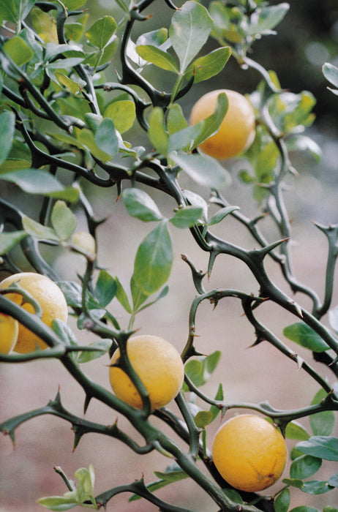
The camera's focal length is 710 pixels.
the spot at (x=129, y=76) / the green leaf at (x=154, y=260) distance - 6.0 inches
the green leaf at (x=154, y=260) depth - 12.8 inches
the yellow citrus fruit at (x=249, y=453) depth value - 16.6 inches
the spot at (x=157, y=121) camera range - 12.3 inches
the spot at (x=265, y=287) z-depth - 16.9 inches
depth at the spot at (x=129, y=76) - 16.9 inches
